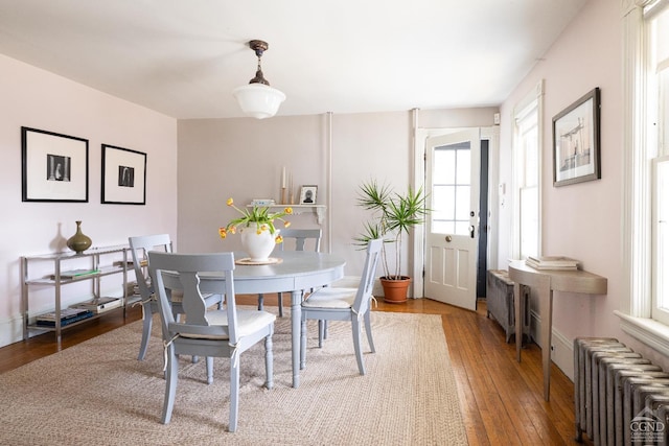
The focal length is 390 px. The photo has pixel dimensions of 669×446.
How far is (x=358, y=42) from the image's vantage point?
2.99m

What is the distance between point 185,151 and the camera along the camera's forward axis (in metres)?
5.66

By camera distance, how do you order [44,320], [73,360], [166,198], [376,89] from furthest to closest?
[166,198], [376,89], [44,320], [73,360]

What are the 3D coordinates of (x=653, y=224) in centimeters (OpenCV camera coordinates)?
(151, 0, 183)

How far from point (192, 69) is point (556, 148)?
10.4 feet

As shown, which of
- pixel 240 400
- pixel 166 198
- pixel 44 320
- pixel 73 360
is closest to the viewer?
pixel 240 400

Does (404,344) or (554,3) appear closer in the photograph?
(554,3)

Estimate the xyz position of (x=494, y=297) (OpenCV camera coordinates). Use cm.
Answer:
(160, 74, 387)

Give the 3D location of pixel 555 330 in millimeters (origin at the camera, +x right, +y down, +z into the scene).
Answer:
(1655, 806, 2904)

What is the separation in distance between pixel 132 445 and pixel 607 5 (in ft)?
11.1

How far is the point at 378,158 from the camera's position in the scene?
511cm

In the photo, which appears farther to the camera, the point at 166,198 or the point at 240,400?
the point at 166,198

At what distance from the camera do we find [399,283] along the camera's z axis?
4750 mm

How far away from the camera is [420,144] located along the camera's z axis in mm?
4965

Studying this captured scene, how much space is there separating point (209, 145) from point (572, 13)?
14.9 ft

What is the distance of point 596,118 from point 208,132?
4.76 m

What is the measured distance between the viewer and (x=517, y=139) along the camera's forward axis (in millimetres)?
4000

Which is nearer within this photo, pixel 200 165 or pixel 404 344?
pixel 404 344

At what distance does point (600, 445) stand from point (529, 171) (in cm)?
275

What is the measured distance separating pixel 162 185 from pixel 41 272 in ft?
6.81

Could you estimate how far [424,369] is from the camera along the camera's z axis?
276 cm

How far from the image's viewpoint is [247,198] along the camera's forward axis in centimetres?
550

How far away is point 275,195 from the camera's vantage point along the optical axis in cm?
542
